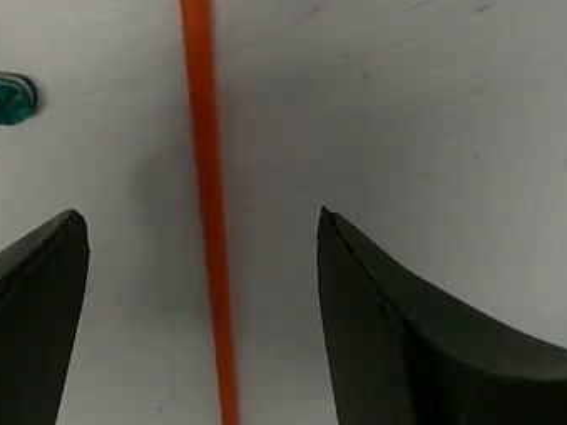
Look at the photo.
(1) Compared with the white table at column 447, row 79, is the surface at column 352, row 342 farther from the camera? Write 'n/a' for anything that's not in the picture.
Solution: nope
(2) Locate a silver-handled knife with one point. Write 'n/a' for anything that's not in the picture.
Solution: n/a
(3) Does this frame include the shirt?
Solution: nope
